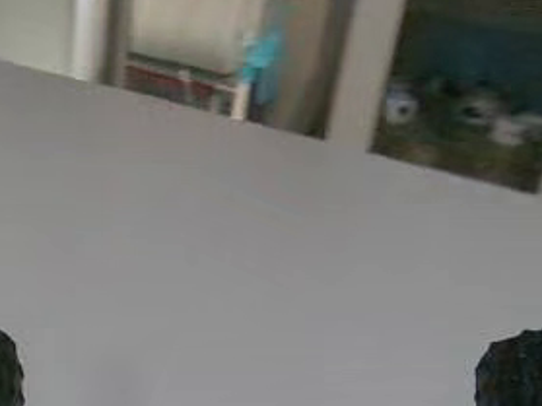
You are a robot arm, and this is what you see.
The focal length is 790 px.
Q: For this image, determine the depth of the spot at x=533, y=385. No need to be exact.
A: approx. 9 centimeters
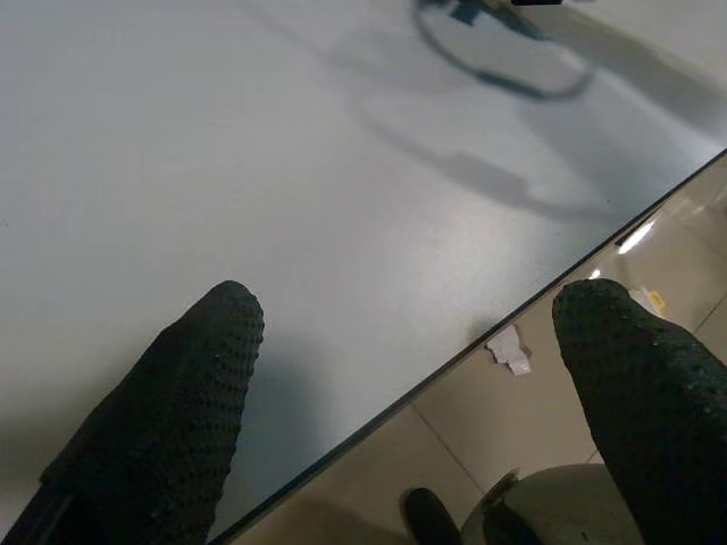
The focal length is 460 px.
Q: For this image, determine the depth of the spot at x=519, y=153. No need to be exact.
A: approx. 18 centimeters
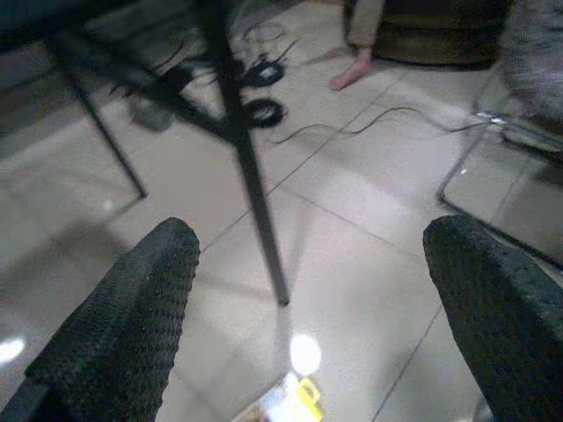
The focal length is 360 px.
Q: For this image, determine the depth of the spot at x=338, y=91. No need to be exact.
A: approx. 134 centimeters
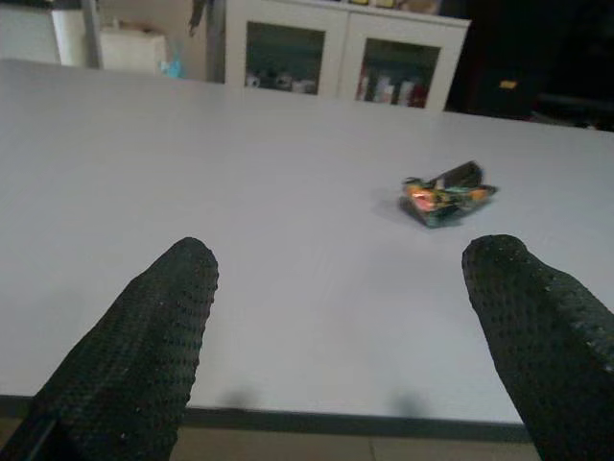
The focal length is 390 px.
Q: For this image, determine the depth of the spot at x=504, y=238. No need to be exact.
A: approx. 10 centimeters
